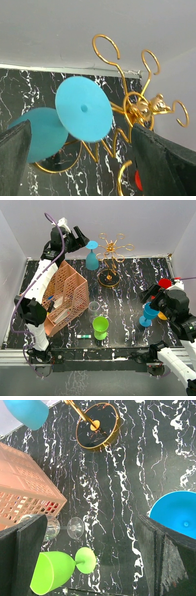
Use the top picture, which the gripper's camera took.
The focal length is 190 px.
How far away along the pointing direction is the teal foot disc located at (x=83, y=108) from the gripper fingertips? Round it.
5 cm
